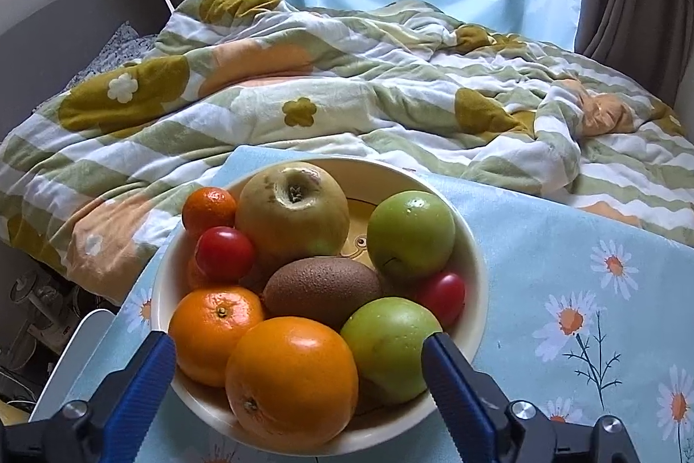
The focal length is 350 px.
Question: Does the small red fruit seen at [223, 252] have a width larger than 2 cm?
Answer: Yes.

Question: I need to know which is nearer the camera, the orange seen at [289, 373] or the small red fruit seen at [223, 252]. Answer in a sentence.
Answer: The orange is closer.

